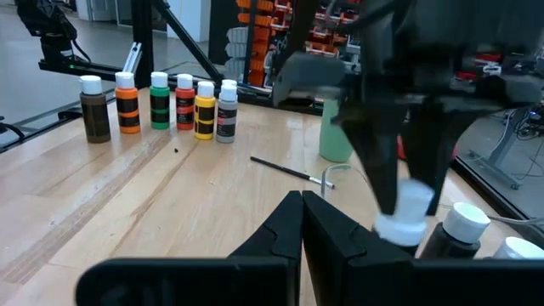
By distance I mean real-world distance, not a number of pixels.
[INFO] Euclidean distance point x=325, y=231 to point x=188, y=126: 19 inches
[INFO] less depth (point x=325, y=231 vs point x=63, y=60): Point x=325, y=231
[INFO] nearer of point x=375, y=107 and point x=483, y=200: Point x=375, y=107
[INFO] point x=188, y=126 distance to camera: 21 inches
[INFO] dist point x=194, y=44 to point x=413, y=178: 24 inches
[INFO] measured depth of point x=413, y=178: 8 inches
